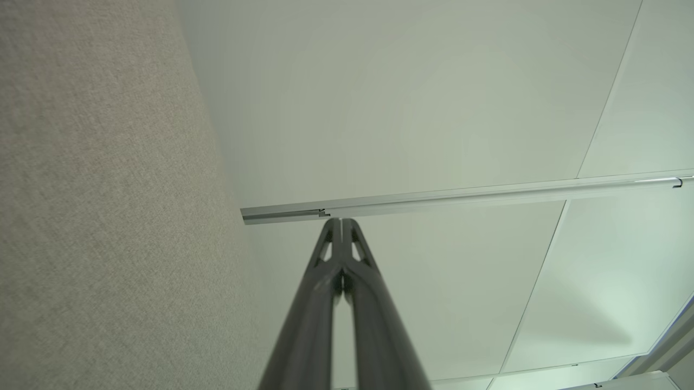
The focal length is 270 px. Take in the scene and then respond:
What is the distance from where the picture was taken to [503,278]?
2.893ft

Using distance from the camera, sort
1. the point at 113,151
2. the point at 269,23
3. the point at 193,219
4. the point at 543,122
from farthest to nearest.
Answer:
the point at 543,122 > the point at 269,23 > the point at 193,219 > the point at 113,151

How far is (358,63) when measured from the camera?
0.567 meters

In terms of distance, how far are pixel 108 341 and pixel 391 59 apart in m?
0.601

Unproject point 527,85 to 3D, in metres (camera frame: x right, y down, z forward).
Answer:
(0.410, -0.231, 0.592)

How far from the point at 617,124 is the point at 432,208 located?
48.7cm

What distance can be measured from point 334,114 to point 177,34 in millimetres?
356

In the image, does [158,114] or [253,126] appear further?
[253,126]

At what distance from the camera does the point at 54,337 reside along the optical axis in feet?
0.442

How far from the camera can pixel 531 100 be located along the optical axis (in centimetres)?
60.7

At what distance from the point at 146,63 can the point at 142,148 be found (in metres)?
0.086

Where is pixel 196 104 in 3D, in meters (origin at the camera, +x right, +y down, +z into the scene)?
(-0.191, -0.106, 0.336)

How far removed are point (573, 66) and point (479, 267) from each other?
60.2cm

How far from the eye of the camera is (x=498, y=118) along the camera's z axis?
627mm

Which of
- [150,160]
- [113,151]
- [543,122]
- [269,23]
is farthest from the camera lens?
[543,122]

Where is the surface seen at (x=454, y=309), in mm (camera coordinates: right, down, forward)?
(385, 432, 942)

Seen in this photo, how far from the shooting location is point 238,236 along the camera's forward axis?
42.1cm

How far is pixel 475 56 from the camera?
1.849ft

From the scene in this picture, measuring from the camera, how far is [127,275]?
190 mm

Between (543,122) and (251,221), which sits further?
(251,221)

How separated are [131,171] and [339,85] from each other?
1.525ft

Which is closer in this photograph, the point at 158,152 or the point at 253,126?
the point at 158,152

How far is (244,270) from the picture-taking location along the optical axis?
429 millimetres
